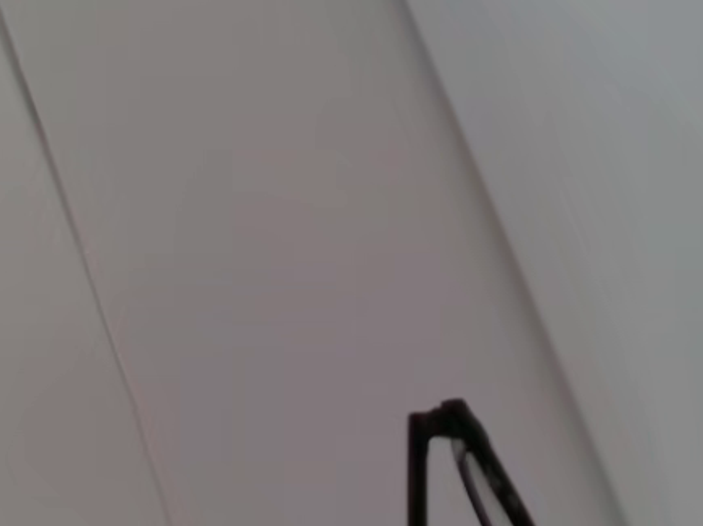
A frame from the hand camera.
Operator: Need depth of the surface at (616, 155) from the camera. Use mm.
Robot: About 720mm
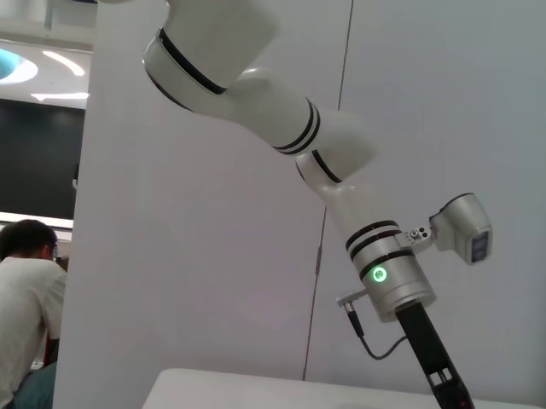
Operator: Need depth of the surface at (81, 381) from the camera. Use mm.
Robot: About 771mm
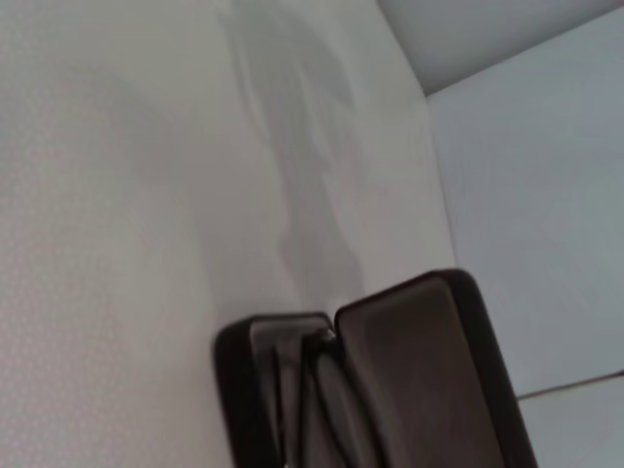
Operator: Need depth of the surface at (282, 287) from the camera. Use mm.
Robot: About 239mm
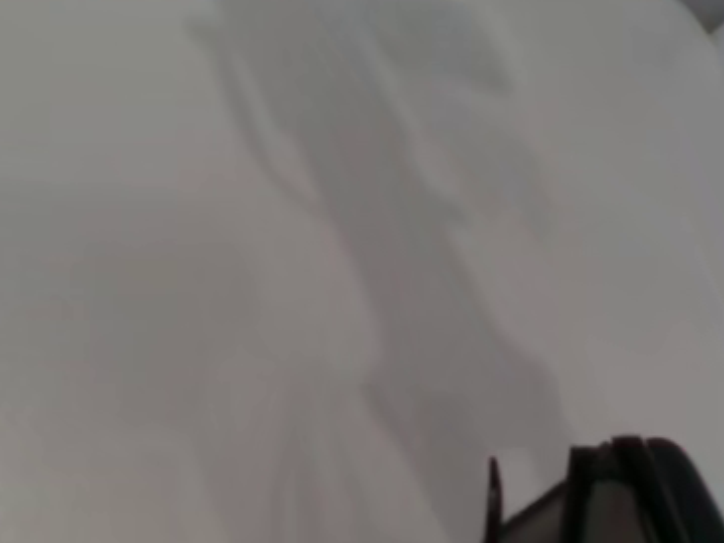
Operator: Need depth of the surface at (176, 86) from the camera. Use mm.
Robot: About 292mm
